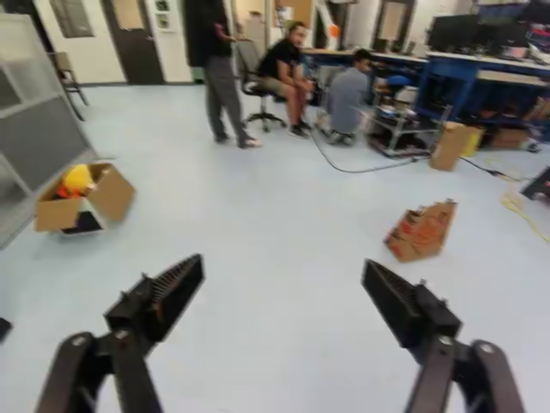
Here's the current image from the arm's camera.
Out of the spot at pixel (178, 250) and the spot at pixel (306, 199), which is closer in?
spot at pixel (178, 250)
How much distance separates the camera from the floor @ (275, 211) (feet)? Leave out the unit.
5.1
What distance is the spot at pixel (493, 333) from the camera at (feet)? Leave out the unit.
3.0
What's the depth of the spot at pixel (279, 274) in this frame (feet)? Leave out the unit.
3.7
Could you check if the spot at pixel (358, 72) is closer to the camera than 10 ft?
yes
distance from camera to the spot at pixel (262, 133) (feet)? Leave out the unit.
9.3
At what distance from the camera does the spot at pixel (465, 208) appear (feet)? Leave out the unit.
5.5
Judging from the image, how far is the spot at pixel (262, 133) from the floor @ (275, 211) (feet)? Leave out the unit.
5.7
